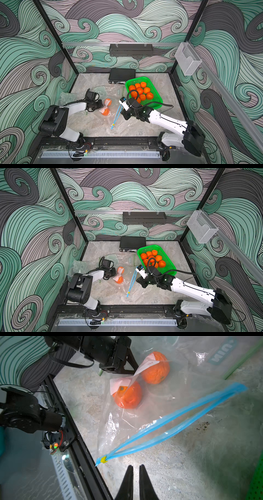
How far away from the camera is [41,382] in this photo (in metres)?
0.475

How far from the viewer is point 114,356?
18.8 cm

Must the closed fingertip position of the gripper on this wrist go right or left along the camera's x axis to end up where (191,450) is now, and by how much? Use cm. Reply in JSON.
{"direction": "right", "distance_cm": 12.1}

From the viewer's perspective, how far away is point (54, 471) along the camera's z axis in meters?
0.299

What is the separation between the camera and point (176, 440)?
209mm

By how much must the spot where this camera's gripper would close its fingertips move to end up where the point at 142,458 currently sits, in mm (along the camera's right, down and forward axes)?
(19, 43, 128)

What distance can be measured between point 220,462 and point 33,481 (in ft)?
1.775

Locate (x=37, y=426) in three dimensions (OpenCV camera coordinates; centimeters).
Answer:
(-27.3, 2.5, 26.1)

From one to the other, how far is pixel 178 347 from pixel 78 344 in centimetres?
25.6

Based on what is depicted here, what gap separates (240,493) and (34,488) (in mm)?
543

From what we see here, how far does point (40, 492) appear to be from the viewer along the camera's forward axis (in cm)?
29.5

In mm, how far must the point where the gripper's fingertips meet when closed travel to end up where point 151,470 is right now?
136

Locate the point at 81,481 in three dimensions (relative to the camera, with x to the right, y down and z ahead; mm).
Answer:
(-149, 168, 259)

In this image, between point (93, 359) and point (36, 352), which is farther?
point (36, 352)

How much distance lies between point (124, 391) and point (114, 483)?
0.694 feet

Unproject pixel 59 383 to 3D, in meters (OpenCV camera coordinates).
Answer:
(-0.340, -0.141, 0.421)

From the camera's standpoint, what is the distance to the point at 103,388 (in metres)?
0.324

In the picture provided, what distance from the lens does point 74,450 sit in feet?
0.989

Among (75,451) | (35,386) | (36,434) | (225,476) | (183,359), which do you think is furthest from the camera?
(35,386)

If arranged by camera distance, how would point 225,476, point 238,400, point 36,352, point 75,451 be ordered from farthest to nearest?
1. point 36,352
2. point 75,451
3. point 238,400
4. point 225,476

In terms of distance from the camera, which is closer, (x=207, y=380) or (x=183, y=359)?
(x=207, y=380)

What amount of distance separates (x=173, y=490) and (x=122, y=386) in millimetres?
232

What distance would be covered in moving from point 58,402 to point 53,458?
19.5 centimetres

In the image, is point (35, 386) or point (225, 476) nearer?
point (225, 476)

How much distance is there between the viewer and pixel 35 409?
247 millimetres

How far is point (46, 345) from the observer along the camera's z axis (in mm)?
426

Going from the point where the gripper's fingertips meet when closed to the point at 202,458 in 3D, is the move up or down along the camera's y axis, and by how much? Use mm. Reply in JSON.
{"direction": "down", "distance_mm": 28}
